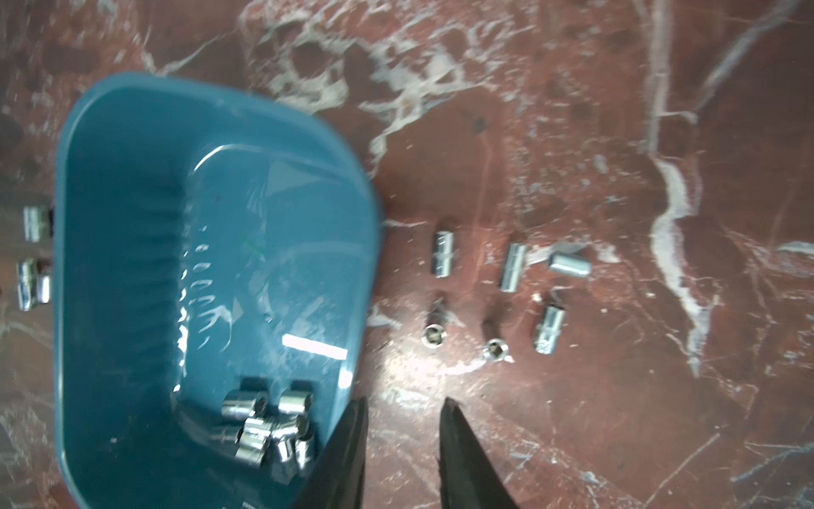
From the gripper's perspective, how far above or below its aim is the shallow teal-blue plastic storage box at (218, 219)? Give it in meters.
0.016 up
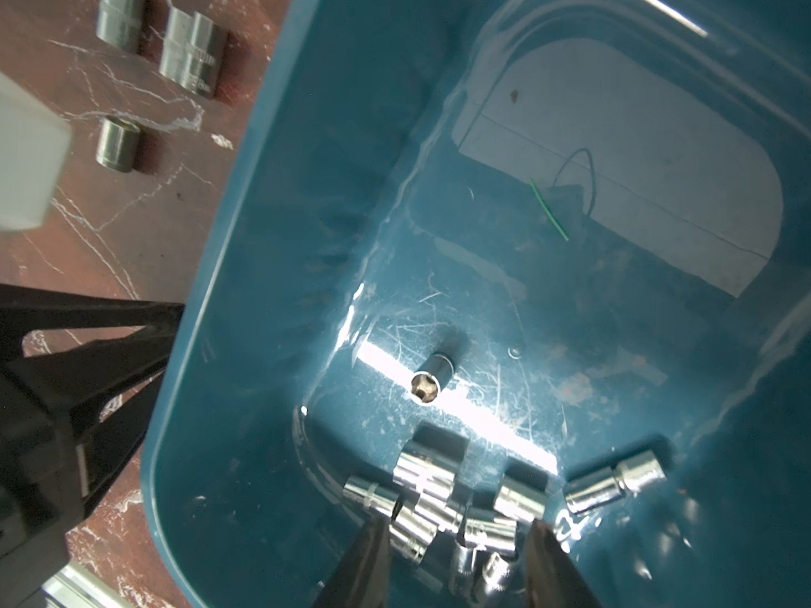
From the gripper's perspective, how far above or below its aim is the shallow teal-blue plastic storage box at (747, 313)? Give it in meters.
0.036 up
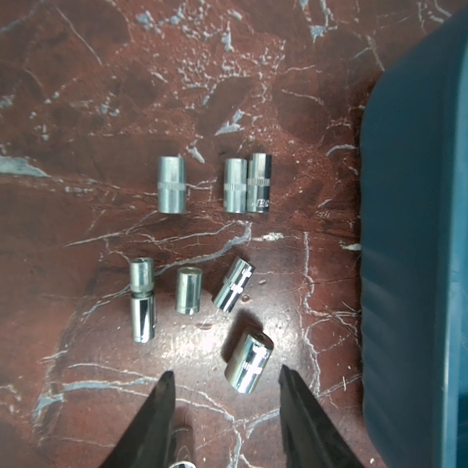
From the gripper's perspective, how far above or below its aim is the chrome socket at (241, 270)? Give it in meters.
0.015 up
